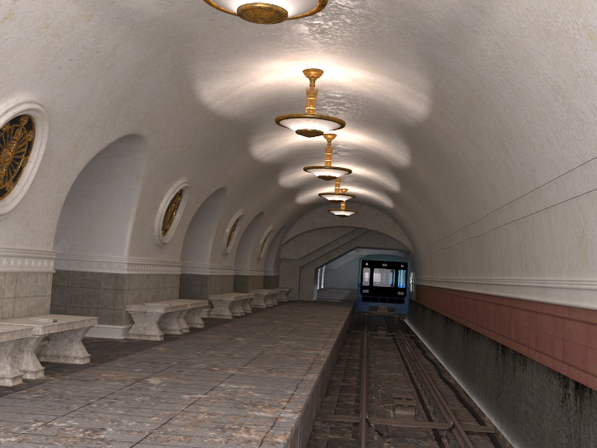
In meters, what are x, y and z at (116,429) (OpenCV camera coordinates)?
(-1.24, 1.40, 5.18)

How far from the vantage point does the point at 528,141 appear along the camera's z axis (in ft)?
25.3

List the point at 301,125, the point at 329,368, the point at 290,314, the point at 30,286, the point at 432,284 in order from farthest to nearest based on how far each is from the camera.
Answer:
1. the point at 432,284
2. the point at 290,314
3. the point at 329,368
4. the point at 301,125
5. the point at 30,286

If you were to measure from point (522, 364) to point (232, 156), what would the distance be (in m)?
7.04

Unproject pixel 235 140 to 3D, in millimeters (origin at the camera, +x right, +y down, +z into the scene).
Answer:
(-1145, -1510, 13706)

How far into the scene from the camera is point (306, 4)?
5801 mm

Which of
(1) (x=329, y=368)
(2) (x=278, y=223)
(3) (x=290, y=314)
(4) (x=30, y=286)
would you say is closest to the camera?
(4) (x=30, y=286)

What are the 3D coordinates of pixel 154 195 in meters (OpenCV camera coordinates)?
(-2.29, -0.46, 12.03)

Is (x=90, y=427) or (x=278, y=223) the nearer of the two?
(x=90, y=427)

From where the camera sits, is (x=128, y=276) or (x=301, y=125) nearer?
(x=301, y=125)

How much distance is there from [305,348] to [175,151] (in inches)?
143

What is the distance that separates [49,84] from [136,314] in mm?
5026

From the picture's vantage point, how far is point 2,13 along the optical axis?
591 centimetres

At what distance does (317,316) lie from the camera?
2042 centimetres

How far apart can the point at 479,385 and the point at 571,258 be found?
655cm

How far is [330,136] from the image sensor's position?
15.4 meters

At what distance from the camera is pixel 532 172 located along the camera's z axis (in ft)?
26.5

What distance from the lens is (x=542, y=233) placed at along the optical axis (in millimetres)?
8287

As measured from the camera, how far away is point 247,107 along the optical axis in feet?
39.8

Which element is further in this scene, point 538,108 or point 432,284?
point 432,284

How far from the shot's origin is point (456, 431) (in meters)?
10.4

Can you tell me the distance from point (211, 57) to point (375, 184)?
1314 cm

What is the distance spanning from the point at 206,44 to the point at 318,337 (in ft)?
21.2
